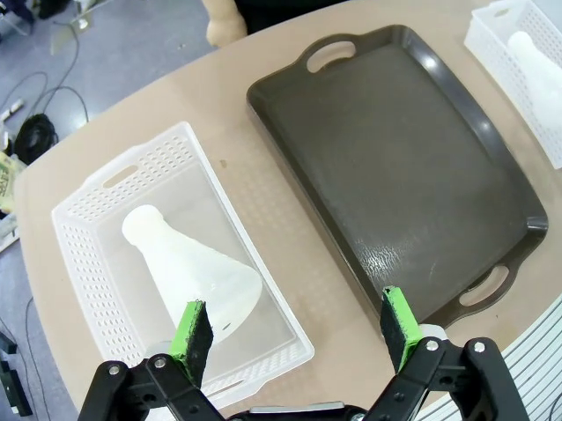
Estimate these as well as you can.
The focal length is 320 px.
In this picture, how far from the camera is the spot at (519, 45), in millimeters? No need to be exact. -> 384
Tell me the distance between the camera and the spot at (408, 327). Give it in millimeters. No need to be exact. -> 105
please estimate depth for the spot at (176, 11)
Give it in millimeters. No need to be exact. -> 1664
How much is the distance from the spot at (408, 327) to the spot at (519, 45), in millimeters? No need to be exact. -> 562
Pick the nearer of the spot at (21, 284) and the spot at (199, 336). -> spot at (199, 336)
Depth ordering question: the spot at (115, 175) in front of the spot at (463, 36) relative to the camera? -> Yes.
